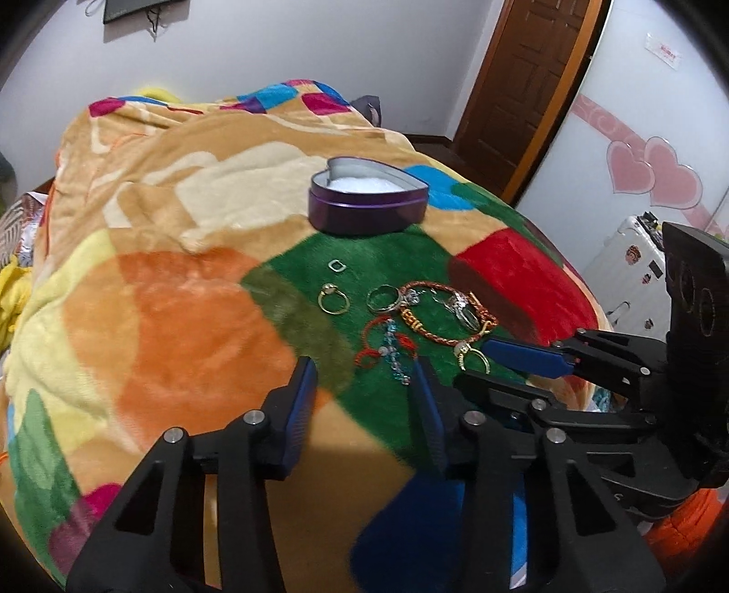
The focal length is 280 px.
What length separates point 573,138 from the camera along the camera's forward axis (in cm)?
74.2

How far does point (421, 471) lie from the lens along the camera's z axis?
101 millimetres

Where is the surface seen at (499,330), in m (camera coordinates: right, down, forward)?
(0.092, 0.025, 0.175)

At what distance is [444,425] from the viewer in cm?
7.5

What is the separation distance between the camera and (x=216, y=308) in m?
0.12

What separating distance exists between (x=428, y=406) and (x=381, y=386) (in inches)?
1.86

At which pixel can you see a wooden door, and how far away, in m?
[524, 91], 1.235 m

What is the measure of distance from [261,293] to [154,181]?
0.21 meters

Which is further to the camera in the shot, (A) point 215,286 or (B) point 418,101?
(B) point 418,101

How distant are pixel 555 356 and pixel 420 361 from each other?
8.6 centimetres

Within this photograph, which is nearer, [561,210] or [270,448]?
[270,448]

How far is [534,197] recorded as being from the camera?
3.329 feet

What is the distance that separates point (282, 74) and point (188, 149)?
4.064 feet

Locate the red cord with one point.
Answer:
(385, 349)

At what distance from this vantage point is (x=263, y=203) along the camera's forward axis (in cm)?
22.9

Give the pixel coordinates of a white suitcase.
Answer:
(629, 274)

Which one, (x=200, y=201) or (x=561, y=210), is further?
(x=561, y=210)

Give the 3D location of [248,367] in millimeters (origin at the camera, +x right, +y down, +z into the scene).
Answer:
(-50, 32, 110)

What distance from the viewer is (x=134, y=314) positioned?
9.8 cm

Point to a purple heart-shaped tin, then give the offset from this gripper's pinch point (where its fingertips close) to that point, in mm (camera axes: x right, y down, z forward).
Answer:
(368, 201), offset (3, -101, 63)

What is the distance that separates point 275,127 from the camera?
1.005 ft
